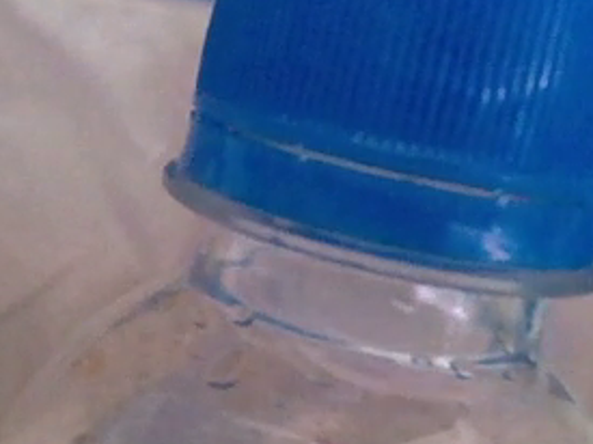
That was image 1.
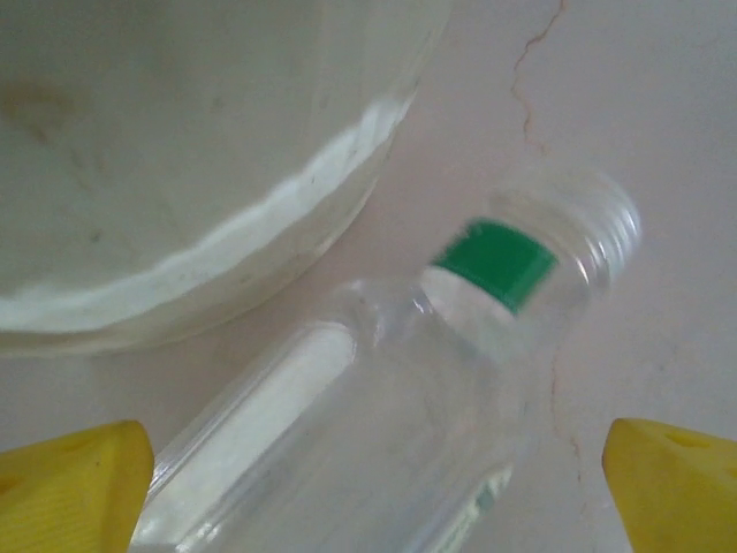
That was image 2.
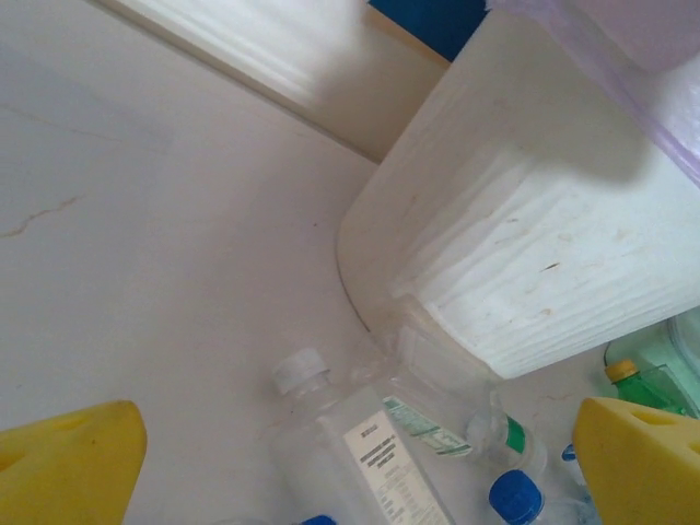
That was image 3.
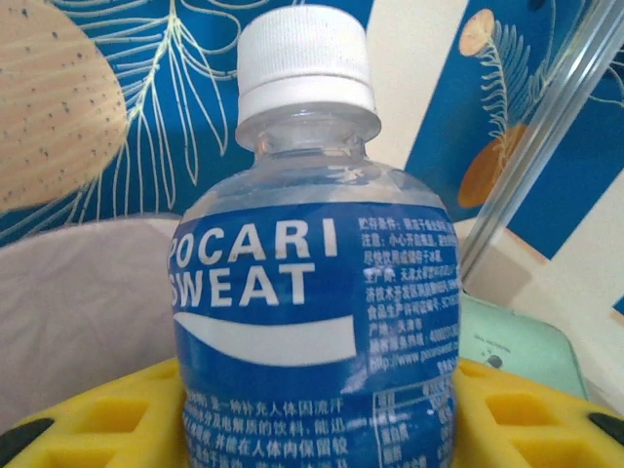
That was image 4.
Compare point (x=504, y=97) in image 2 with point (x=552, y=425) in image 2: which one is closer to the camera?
point (x=552, y=425) in image 2

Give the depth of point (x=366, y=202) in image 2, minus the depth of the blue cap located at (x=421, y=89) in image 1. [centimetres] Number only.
9.9

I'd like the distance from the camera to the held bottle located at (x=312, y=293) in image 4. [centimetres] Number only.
5.9

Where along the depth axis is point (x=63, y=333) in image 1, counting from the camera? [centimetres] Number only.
24.4

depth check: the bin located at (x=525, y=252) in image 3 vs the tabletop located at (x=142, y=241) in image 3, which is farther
tabletop

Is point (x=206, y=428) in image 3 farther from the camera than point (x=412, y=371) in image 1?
Yep

